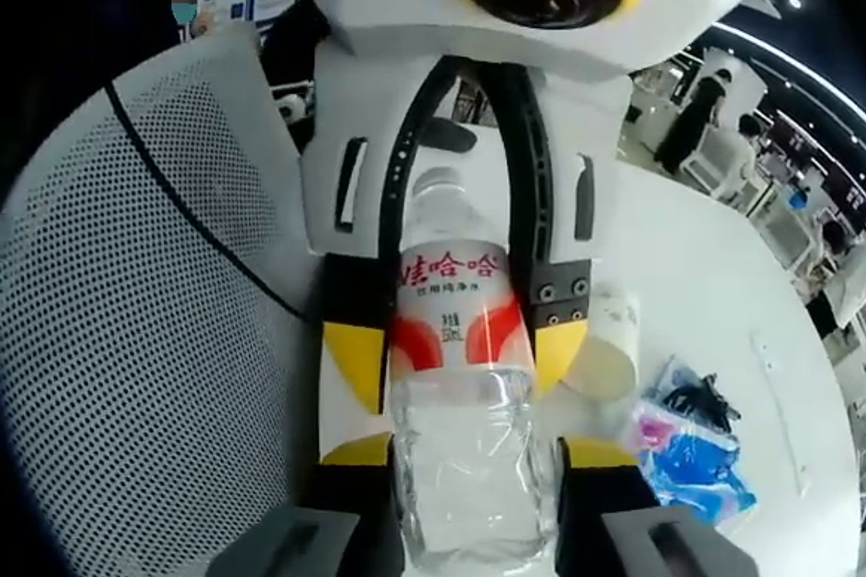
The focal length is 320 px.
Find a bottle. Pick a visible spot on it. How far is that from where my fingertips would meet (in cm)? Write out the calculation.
Where the fingertips would meet: at (507, 431), depth ≈ 12.8 cm
Bottle: at (477, 480), depth ≈ 7.7 cm
Forward = object depth − fingertip depth = 7.7 − 12.8 = -5.1 cm
Right of the fingertips ≈ -1.2 cm
Down from the fingertips ≈ -0.7 cm
Straight-line distance = √(forward² + right² + down²) = √((-5.1)² + (-1.2)² + (-0.7)²) = 5.3 cm
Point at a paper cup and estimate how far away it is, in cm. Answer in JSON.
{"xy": [602, 374], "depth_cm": 21.5}
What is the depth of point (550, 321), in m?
0.104
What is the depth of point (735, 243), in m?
0.566
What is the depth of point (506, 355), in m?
0.095
